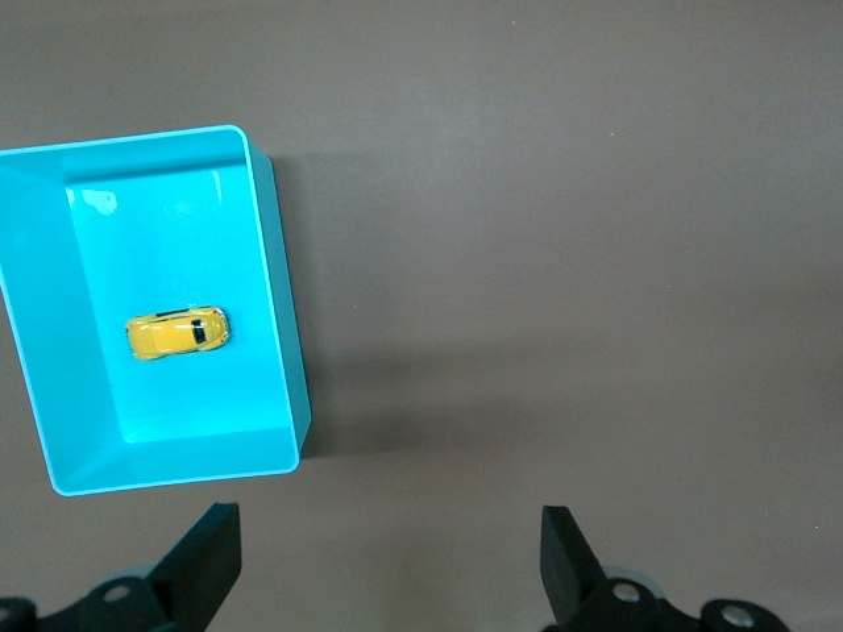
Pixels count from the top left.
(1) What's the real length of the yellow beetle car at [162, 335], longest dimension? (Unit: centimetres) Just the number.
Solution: 10
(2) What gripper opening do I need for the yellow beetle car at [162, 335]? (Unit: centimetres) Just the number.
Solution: 4
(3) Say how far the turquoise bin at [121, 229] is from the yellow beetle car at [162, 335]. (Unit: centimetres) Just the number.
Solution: 13
